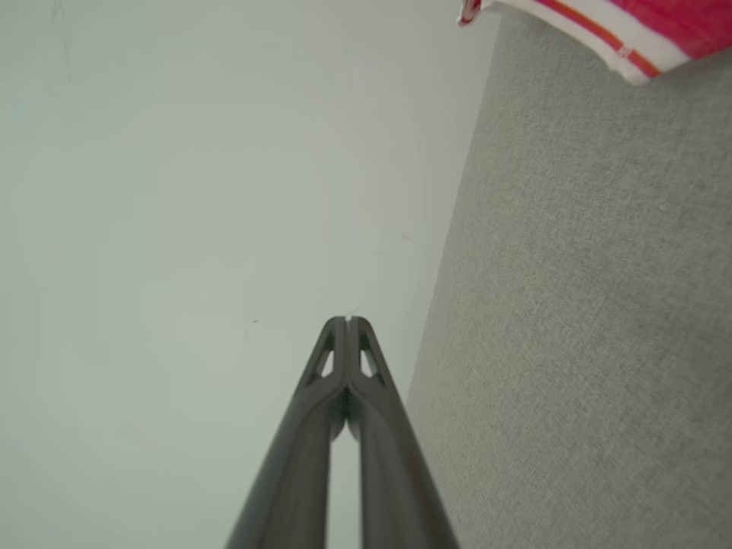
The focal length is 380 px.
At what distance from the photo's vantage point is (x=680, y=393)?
0.13m

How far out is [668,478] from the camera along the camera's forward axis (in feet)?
0.44

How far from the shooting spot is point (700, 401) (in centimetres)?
12.7

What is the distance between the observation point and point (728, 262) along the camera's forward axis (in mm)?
122

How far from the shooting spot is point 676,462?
13.2cm

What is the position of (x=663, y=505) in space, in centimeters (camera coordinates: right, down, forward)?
(10.8, 8.4, 13.6)

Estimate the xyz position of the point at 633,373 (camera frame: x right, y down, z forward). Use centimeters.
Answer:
(10.7, 4.0, 15.3)

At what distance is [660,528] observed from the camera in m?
0.14

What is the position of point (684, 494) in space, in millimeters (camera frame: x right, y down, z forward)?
(109, 76, 129)

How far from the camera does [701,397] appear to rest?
0.414 feet

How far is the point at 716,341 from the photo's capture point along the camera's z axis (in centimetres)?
12.4

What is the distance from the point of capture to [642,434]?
0.15 metres
